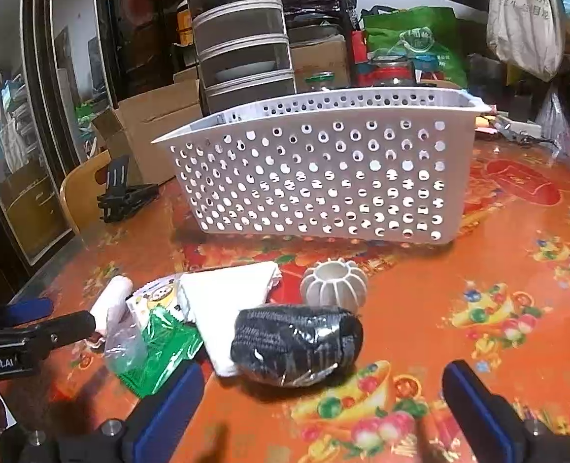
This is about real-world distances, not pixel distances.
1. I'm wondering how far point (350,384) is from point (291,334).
1.9 inches
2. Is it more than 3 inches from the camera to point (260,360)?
yes
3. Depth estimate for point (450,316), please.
6.8 inches
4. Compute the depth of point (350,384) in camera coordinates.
5.9 inches
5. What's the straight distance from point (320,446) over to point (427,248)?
7.3 inches
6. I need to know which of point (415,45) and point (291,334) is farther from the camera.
point (415,45)
